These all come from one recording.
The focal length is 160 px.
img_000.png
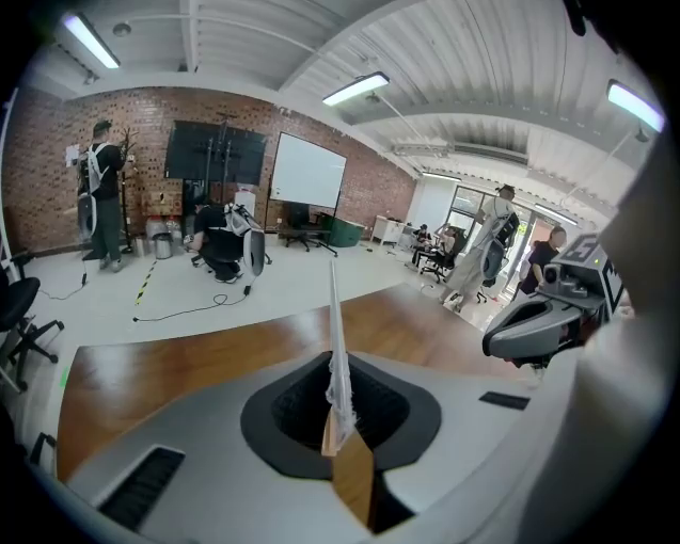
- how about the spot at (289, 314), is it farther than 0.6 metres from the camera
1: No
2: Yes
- 2
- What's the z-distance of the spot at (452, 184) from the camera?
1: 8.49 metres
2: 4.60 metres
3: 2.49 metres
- 2
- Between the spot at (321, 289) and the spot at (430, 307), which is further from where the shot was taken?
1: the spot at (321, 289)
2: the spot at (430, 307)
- 1
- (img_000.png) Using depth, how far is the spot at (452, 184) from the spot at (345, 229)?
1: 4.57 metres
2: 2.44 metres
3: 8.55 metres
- 1
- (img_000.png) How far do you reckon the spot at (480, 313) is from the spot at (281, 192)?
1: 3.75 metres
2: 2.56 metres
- 1
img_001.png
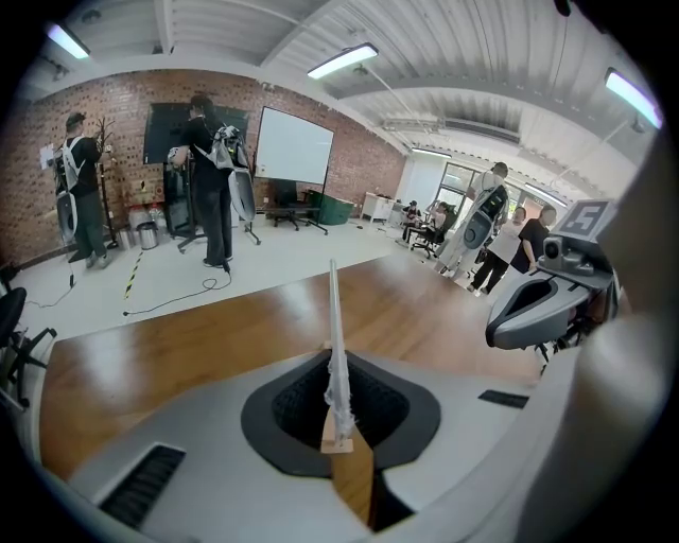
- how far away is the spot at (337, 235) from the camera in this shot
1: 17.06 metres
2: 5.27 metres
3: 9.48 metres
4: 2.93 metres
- 4
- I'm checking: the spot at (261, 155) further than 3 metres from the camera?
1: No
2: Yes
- 1
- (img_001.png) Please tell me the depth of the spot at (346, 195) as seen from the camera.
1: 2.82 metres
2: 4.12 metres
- 2
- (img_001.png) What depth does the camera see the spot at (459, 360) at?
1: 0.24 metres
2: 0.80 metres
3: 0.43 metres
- 1
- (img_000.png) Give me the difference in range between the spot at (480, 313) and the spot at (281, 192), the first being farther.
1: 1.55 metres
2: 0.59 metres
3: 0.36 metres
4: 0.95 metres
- 3
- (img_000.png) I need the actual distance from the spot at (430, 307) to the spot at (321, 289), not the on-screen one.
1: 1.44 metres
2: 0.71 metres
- 1
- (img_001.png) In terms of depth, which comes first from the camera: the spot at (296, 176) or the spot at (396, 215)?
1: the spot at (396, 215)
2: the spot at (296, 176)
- 2
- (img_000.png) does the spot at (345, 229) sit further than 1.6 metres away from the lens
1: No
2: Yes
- 2
